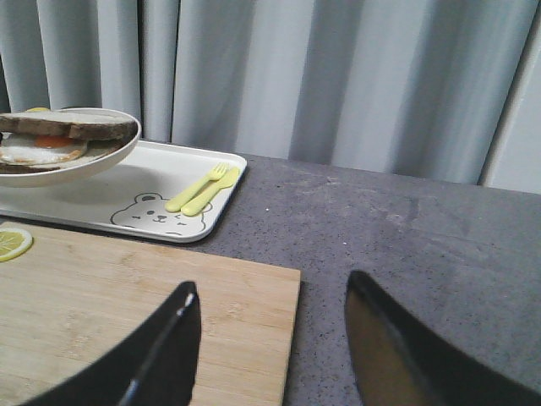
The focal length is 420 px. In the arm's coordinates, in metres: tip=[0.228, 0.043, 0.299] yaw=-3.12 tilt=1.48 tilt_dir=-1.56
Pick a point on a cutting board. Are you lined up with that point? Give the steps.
Cutting board: at (76, 293)
Spot straight below the gripper: below the image
Error right in the image ~ -0.164 m
Error up in the image ~ 0.202 m
Image right, in the arm's axes = (cos(yaw), sin(yaw)) = (cos(-3.12), sin(-3.12)) = (-1.000, -0.022)
Image up, in the arm's axes = (-sin(yaw), cos(yaw)) = (0.022, -1.000)
Move = error right * image right + error up * image up = -0.164 * (-1.000, -0.022) + 0.202 * (0.022, -1.000) = (0.168, -0.198) m
Target = tip + move = (0.228, 0.043) + (0.168, -0.198) = (0.396, -0.155) m
Length of the move = sqrt(0.168**2 + (-0.198)**2) = 0.260 m
Lined up (within 0.02 m)? 0.260 >= 0.02, so no
